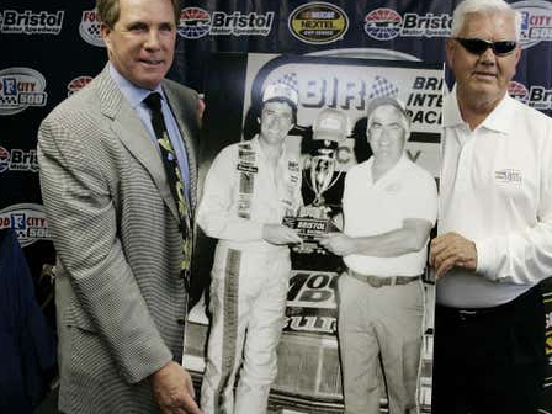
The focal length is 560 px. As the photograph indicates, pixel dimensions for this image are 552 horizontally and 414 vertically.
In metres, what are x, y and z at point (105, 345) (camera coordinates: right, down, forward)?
(-0.43, 0.35, 1.45)

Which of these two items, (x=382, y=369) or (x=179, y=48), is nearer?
(x=382, y=369)

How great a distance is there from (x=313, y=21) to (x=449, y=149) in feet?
7.11

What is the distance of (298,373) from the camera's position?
150cm

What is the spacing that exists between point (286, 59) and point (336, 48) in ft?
7.09

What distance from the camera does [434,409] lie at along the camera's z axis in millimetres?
1774

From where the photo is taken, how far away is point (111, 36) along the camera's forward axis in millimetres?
1438

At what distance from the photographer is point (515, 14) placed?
1.56 metres

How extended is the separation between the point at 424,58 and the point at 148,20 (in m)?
2.54

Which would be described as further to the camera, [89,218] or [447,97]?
[447,97]

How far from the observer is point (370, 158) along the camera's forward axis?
1.50m

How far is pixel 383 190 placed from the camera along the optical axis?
1.49 m

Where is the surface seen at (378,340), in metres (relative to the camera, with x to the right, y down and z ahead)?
(0.28, 0.36, 1.49)

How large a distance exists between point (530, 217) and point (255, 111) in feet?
2.86

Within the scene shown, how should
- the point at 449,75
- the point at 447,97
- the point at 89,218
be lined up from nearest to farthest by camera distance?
the point at 89,218, the point at 447,97, the point at 449,75

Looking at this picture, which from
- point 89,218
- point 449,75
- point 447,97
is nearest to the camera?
point 89,218

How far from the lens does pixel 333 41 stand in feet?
11.7

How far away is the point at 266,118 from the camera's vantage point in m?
1.54

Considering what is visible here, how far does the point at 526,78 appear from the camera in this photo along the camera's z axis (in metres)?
3.43

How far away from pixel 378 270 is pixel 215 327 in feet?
1.50

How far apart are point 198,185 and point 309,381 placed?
602 mm

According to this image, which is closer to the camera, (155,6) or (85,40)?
(155,6)

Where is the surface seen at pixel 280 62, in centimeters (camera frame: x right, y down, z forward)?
(1, -40, 154)
